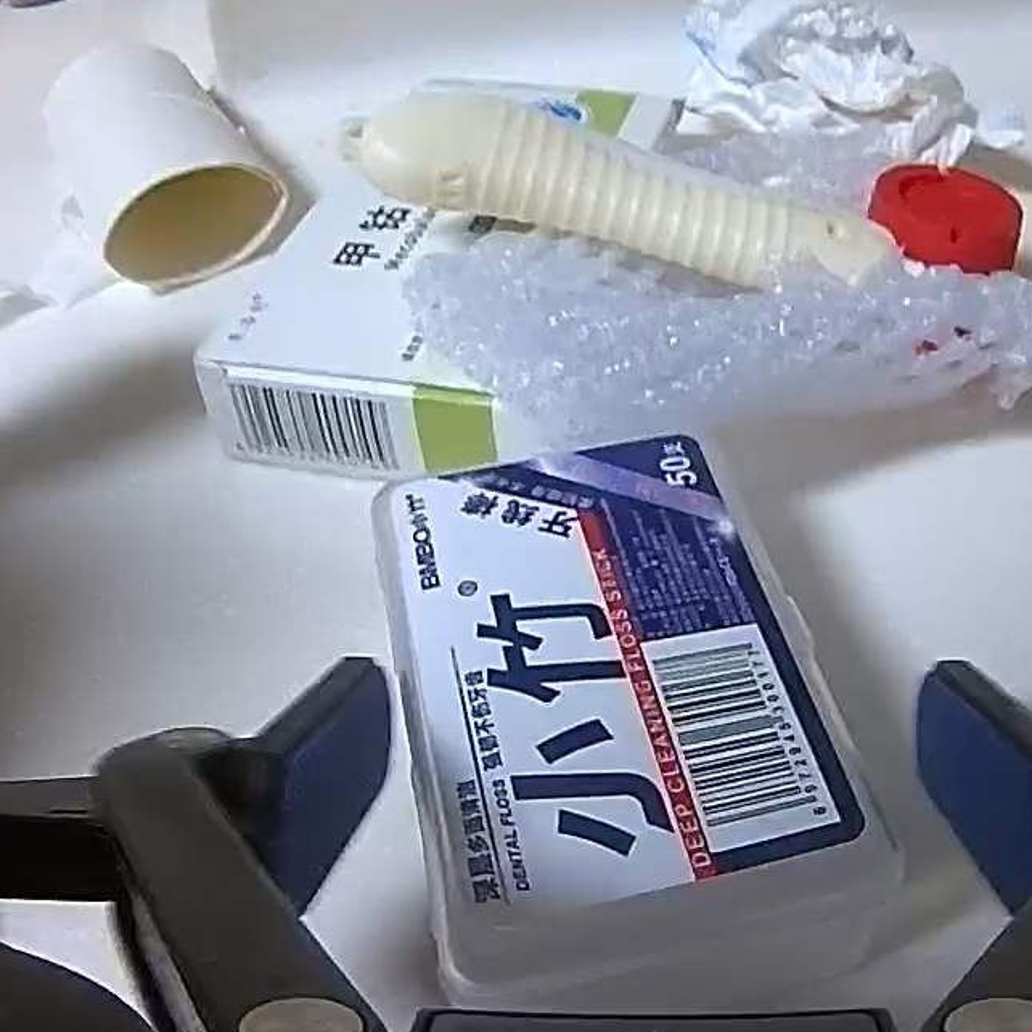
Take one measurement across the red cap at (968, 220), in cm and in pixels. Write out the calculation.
True size ≈ 3.1 cm
Edge pixels: (871, 205), (1021, 229)
Size in pixels = sqrt((1021 - 871)^2 + (229 - 205)^2) = 152 px
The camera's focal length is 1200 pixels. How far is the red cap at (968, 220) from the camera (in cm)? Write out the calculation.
Distance = focal length * true size / size in pixels = 1200 * 3.1 / 152 = 24.5 cm
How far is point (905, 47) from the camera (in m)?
0.313
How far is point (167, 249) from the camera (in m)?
0.278
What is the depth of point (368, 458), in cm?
22.0
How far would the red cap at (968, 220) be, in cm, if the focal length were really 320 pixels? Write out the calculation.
Distance = focal length * true size / size in pixels = 320 * 3.1 / 152 = 6.5 cm
